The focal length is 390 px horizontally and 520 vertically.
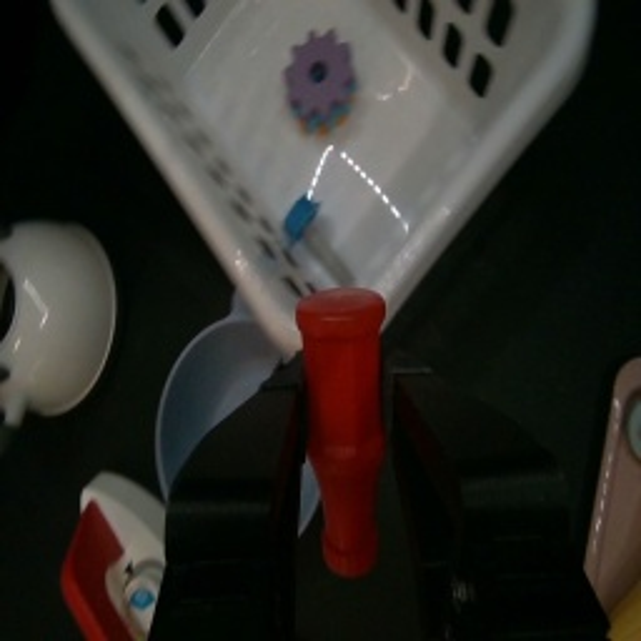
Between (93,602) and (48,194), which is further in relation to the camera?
(48,194)

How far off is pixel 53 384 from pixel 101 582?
12.0cm

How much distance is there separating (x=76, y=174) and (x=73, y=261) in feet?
0.294

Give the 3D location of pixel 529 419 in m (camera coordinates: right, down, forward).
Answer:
(0.138, 0.050, 0.260)

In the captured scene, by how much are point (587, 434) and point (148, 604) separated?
315mm

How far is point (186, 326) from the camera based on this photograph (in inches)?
12.70

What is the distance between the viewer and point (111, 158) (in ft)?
1.169

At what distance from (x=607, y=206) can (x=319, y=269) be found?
0.659 feet

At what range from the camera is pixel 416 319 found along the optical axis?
28.2 cm

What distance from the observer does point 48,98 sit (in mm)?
380

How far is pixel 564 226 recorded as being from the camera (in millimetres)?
268

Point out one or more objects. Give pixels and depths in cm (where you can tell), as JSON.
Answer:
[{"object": "ketchup", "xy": [341, 414]}, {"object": "pale blue bowl", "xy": [226, 414]}, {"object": "basket", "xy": [251, 176], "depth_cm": 31.7}, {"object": "white ring-shaped dish", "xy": [56, 306]}]

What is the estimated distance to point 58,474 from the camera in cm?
33.3

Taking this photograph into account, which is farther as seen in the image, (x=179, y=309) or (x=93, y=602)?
(x=179, y=309)

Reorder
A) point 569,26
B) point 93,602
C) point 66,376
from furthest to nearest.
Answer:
point 66,376 → point 93,602 → point 569,26

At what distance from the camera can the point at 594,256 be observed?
0.263 metres

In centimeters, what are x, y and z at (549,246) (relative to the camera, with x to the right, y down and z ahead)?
(15.6, -3.7, 26.9)

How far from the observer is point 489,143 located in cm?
17.9
